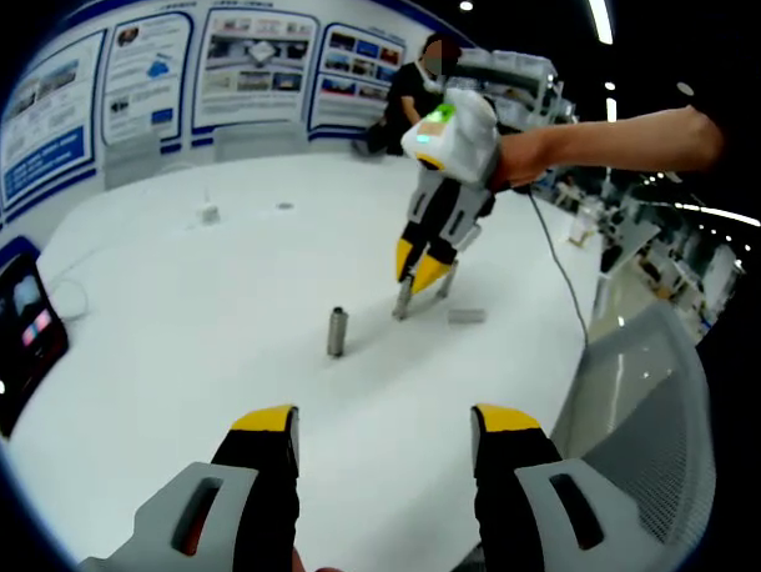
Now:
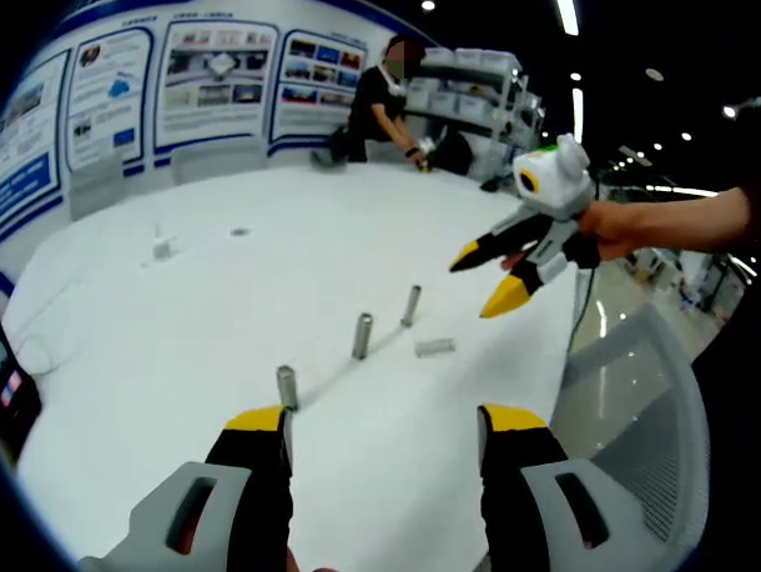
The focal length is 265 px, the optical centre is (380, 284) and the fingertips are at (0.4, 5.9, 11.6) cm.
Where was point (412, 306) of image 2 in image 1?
[448, 281]
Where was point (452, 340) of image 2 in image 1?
[483, 311]
